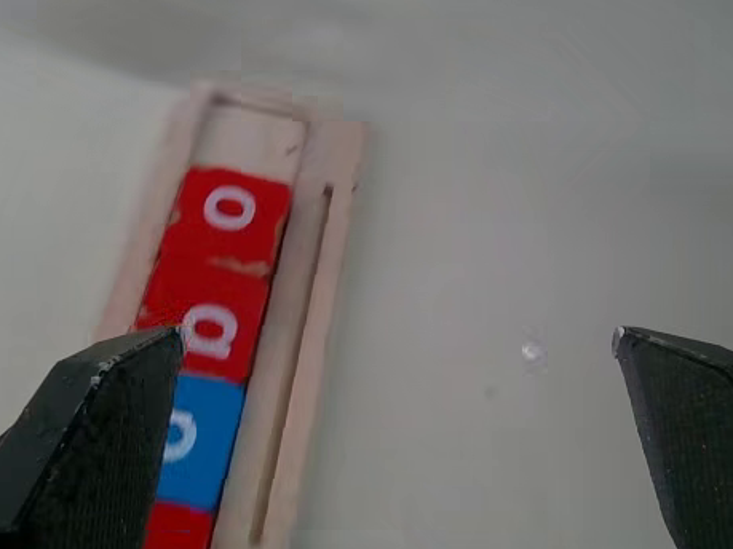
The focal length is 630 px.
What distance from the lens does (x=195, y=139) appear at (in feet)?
0.665

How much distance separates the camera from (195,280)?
0.171m

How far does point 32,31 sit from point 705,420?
22.8 cm

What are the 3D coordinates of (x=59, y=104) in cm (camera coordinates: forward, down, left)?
(20.1, -5.5, 9.9)

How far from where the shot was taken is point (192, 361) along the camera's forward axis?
16.0 cm

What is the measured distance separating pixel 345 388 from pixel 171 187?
82mm

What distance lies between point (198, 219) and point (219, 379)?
0.048 m

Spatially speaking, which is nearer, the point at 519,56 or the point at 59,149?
the point at 59,149

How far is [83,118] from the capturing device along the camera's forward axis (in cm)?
20.0

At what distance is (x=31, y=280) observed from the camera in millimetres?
174

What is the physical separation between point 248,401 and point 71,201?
3.28 inches

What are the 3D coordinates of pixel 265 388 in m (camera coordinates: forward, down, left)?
(0.167, 0.031, 0.027)

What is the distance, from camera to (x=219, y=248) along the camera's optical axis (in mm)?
176

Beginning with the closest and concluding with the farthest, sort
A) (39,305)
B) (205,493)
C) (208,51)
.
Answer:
(205,493), (39,305), (208,51)

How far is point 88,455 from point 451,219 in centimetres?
15.6

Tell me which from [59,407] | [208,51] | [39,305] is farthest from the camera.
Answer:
[208,51]

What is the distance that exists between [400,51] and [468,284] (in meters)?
0.095

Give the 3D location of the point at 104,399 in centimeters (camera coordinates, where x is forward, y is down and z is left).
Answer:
(7.1, 1.5, 3.0)

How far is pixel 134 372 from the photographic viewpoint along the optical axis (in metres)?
0.080

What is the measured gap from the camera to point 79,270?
0.178 meters

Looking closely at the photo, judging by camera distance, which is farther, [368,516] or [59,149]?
[59,149]

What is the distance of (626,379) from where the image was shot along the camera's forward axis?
0.101m
